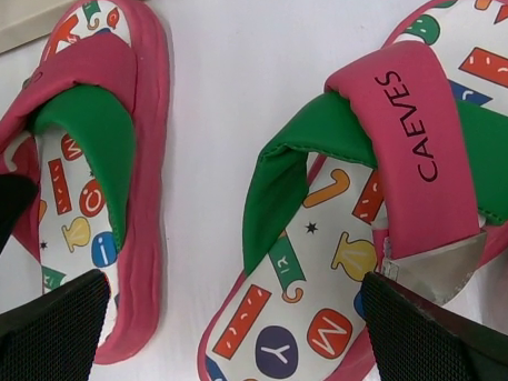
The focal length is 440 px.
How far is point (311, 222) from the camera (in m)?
0.224
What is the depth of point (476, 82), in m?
0.204
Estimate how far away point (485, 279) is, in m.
0.222
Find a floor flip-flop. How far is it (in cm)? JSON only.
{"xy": [461, 119], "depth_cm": 17.8}
